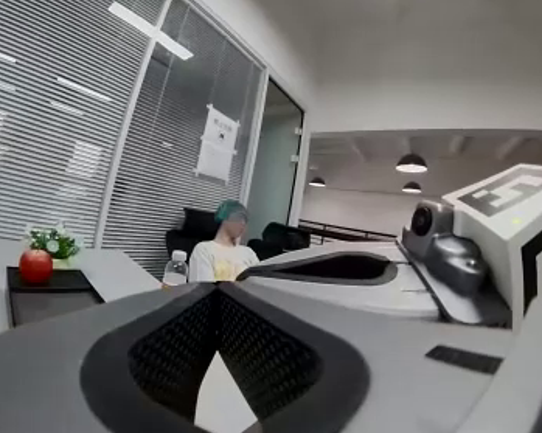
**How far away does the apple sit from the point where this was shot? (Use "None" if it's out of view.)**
37.4 cm.

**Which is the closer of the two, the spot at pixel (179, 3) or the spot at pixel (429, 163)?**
The spot at pixel (179, 3).

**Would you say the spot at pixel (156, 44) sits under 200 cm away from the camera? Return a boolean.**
True

